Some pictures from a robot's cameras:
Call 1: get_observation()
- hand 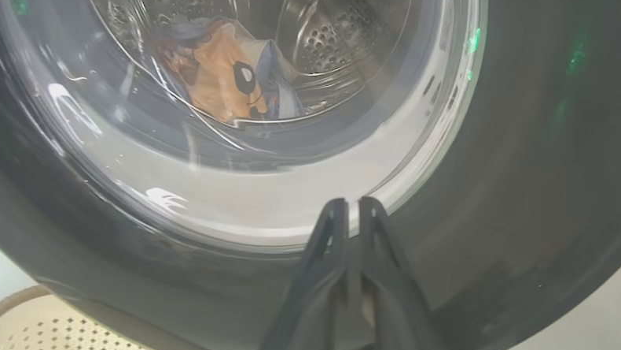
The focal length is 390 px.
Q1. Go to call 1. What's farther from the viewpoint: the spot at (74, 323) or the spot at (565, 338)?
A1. the spot at (565, 338)

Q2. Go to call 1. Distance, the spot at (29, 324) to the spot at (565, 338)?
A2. 954 mm

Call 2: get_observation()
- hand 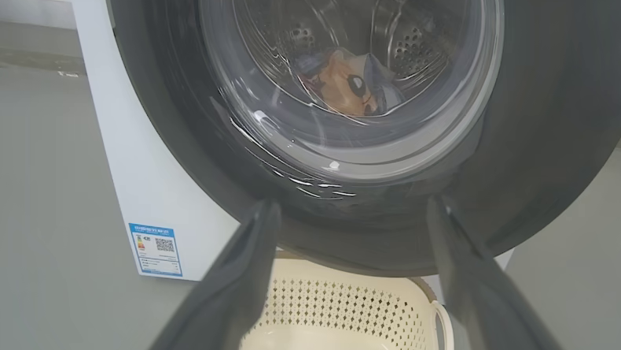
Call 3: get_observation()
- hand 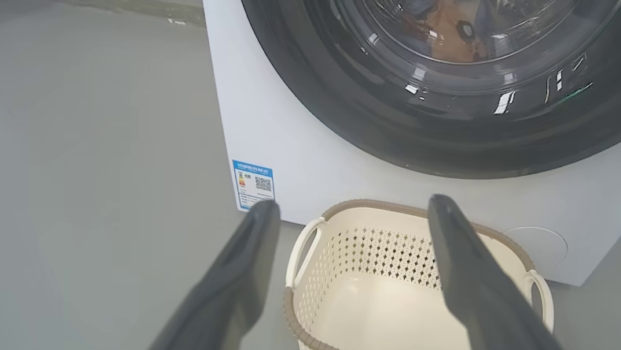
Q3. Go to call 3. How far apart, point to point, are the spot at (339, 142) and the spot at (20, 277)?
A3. 482 mm

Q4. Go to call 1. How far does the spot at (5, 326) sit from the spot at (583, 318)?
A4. 1105 mm

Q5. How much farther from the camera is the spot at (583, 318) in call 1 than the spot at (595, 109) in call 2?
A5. 656 mm

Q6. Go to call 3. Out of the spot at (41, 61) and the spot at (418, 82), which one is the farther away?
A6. the spot at (41, 61)

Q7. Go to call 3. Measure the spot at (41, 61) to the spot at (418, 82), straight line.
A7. 1061 mm

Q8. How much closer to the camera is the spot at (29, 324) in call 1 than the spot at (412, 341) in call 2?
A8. 140 mm

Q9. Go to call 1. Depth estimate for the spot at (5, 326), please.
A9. 366 mm

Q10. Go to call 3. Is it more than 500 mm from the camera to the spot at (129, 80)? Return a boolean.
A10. true

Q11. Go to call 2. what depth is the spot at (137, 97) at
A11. 457 mm

